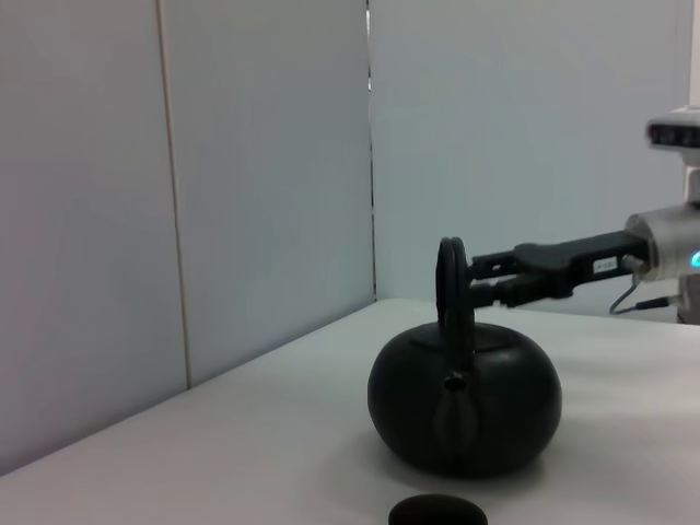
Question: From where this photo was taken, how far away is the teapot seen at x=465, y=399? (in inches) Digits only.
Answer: 14.9

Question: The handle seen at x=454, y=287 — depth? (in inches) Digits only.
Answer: 16.8

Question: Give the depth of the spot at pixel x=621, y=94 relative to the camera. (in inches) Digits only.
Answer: 31.1

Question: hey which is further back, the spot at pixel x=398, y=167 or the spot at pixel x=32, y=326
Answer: spot at pixel x=398, y=167

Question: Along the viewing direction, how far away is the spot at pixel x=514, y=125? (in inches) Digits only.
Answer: 33.5

